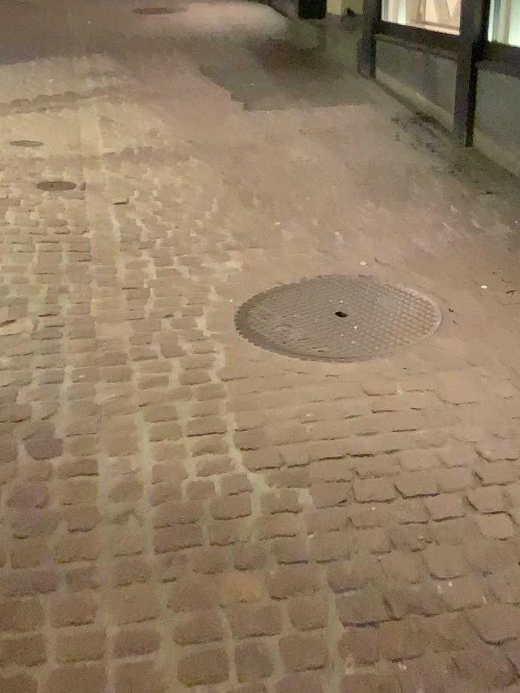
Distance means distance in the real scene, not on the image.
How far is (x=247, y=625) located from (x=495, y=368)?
1.32 m

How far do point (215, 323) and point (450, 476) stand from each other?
1.17 metres

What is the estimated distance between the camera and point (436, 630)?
6.04 feet

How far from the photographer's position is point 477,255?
12.3 ft

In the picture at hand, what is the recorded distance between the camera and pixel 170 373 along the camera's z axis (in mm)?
2918

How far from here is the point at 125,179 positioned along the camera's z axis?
189 inches

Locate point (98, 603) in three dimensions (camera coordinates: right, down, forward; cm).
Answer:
(-33, 53, 196)

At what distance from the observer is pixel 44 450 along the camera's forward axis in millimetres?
2511

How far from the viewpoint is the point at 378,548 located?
6.85 feet

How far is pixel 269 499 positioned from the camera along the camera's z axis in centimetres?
228

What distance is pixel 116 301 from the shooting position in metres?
3.44

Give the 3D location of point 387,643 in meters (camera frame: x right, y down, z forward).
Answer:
(0.24, 0.57, 1.81)

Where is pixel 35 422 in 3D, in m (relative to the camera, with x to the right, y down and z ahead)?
(-0.62, 0.21, 2.64)

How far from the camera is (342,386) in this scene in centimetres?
280
